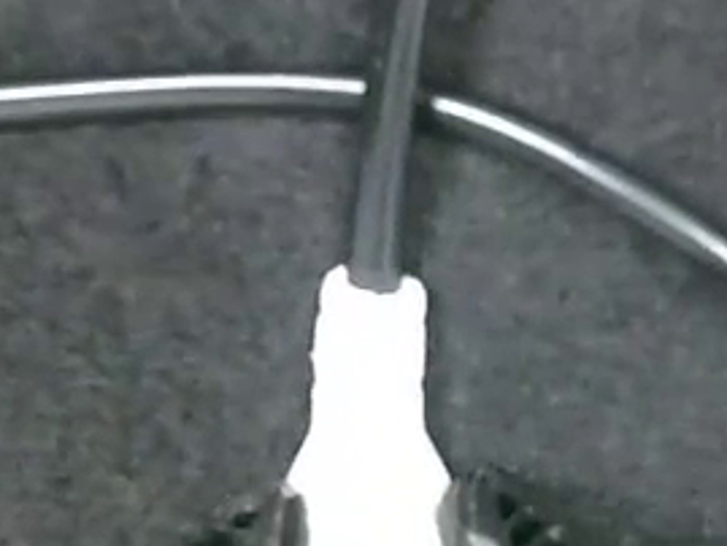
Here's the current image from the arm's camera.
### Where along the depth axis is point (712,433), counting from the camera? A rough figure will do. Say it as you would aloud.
one hundred sixteen millimetres

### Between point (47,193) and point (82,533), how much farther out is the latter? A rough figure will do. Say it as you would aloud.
twenty millimetres

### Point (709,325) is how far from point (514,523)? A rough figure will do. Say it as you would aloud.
twenty-seven millimetres

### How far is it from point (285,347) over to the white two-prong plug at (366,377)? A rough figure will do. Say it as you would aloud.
eight millimetres

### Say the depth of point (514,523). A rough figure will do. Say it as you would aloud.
one hundred nineteen millimetres

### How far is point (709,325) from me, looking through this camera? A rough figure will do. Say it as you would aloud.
one hundred eleven millimetres

